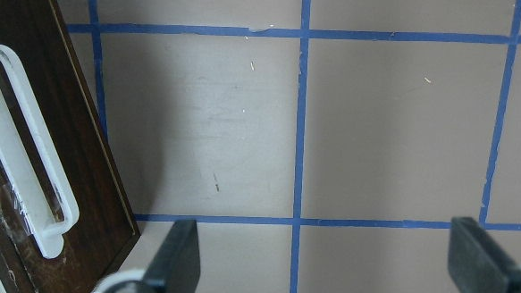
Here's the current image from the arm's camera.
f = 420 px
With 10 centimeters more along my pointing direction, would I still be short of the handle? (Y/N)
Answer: Y.
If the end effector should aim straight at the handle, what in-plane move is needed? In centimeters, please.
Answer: 22.4 centimeters left; 8.8 centimeters down.
